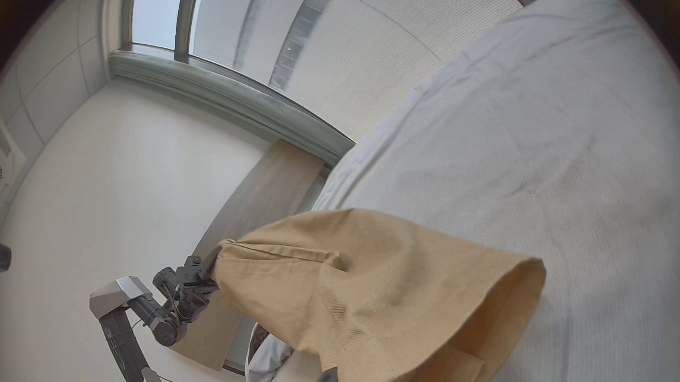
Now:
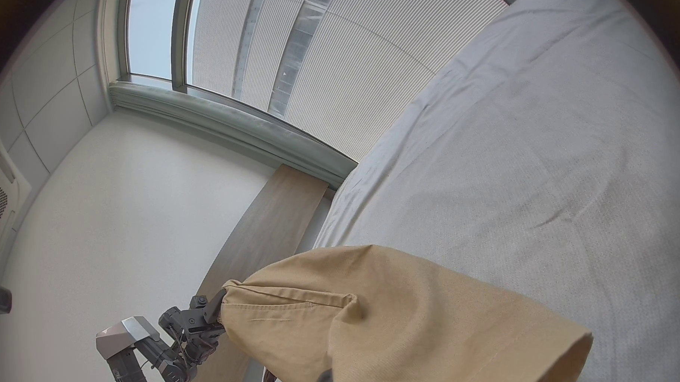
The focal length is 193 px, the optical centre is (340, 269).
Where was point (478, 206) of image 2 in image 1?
[456, 181]
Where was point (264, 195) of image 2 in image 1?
[259, 168]
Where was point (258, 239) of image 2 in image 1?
[251, 211]
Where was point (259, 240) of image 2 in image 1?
[252, 213]
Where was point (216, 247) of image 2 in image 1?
[209, 217]
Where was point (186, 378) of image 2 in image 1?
[176, 335]
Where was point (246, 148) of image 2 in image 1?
[244, 120]
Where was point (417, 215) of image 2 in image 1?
[404, 189]
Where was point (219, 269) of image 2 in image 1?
[210, 239]
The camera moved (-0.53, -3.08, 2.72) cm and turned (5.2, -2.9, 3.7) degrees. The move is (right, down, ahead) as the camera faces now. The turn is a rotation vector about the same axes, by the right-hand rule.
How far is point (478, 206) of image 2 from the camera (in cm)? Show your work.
Match in image 1: (456, 181)
Lens distortion: too large to triangulate
Estimated depth ~ 18.6 cm
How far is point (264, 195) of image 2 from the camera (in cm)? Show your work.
Match in image 1: (259, 168)
Lens distortion: too large to triangulate
Estimated depth ~ 116.5 cm
